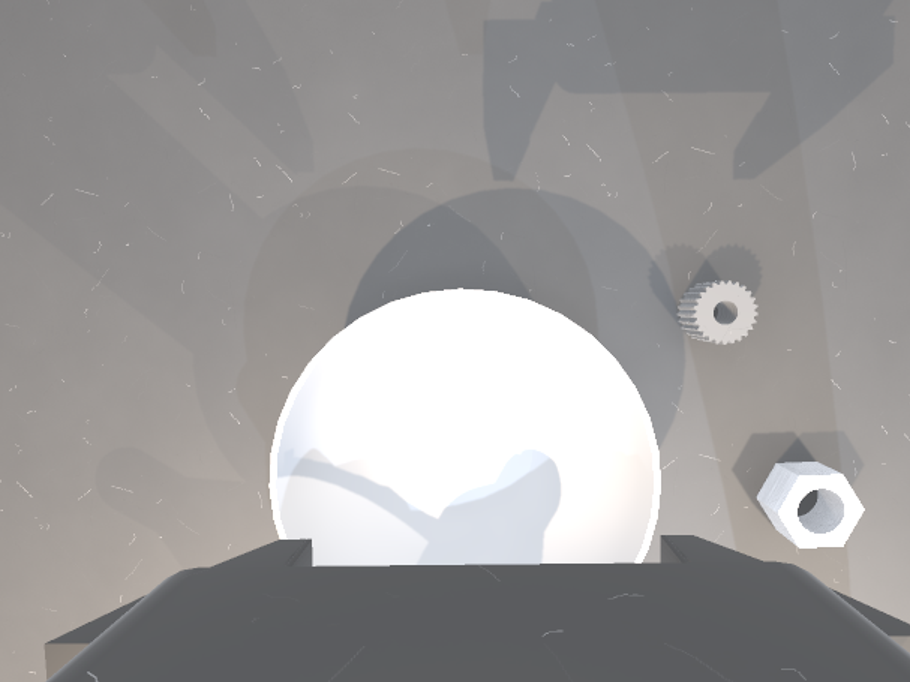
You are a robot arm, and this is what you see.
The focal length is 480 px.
the gear @ <729, 312> fingertip range	189 millimetres
the nut @ <825, 513> fingertip range	228 millimetres
the bowl @ <465, 441> fingertip range	134 millimetres
pixel <302, 45> fingertip range	267 millimetres
pixel <41, 429> fingertip range	289 millimetres
pixel <83, 101> fingertip range	314 millimetres
